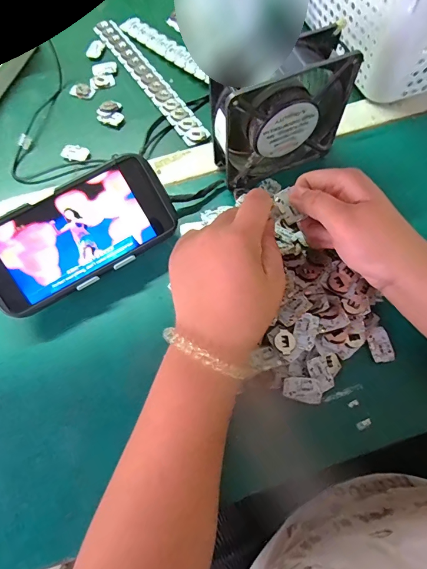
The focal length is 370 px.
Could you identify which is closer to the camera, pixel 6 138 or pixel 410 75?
pixel 410 75

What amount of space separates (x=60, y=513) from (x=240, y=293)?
0.23 meters

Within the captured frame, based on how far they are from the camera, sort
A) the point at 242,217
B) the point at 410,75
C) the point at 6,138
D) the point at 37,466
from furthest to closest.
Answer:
the point at 6,138 > the point at 410,75 > the point at 37,466 > the point at 242,217

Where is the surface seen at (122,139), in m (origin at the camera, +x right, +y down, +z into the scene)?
(-0.107, -0.171, 0.431)

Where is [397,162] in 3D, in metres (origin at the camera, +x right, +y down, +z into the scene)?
(0.202, -0.134, 0.402)

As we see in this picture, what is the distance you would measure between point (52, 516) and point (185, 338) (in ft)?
0.60

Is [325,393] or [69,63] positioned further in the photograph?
[69,63]

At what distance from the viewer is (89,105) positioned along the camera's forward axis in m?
0.46

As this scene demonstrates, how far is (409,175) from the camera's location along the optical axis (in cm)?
40.2

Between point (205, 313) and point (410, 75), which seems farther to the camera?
point (410, 75)

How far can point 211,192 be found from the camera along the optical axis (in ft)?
1.25

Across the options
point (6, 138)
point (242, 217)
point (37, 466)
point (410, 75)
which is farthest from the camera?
point (6, 138)

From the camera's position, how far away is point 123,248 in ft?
1.10

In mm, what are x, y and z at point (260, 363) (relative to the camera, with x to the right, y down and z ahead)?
(38, 65, 300)

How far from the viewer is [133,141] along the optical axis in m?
0.42

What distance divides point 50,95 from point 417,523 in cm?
57.6

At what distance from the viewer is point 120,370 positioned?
1.071ft

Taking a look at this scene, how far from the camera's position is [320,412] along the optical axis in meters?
0.32

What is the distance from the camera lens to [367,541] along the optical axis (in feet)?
0.87

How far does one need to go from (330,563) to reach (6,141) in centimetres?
52.8

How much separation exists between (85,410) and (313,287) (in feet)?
0.74

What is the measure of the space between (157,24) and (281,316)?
451 mm

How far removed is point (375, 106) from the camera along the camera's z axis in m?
0.42
